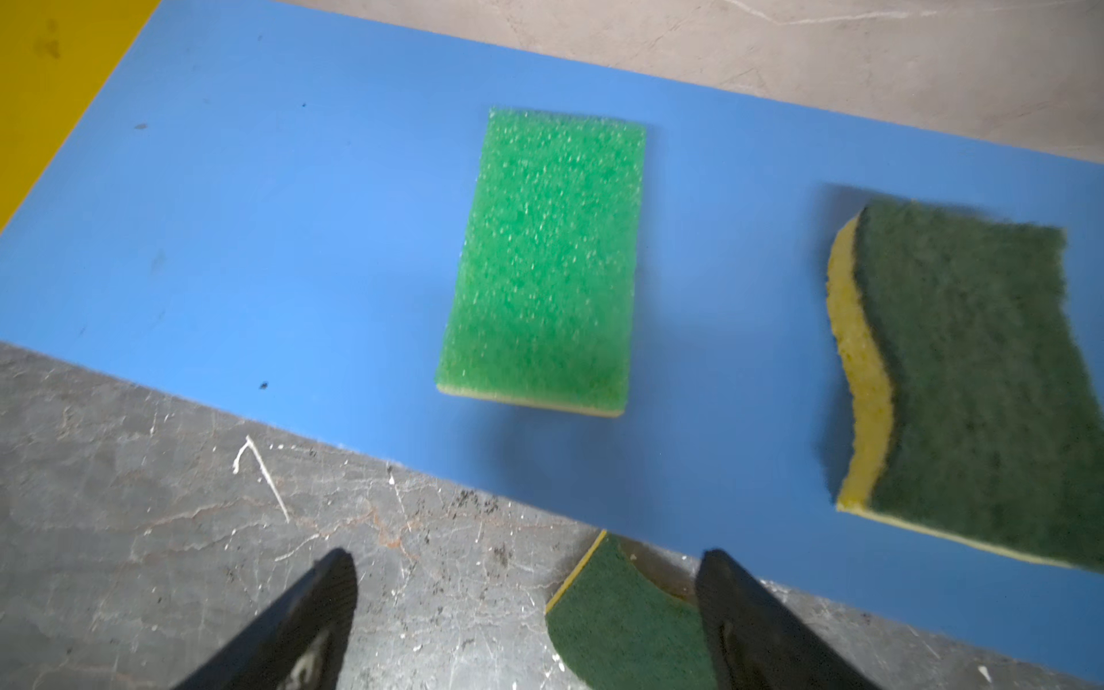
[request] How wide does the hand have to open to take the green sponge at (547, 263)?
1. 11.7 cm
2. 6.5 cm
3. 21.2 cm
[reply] 2.
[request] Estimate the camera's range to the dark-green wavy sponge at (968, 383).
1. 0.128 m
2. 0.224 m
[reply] 1.
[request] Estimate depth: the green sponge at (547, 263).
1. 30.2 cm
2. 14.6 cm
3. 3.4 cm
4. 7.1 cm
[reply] 2.
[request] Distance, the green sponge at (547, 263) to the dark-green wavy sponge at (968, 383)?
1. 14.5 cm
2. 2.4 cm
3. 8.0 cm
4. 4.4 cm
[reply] 1.
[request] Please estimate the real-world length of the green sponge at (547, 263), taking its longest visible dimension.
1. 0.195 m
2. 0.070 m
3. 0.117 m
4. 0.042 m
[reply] 3.
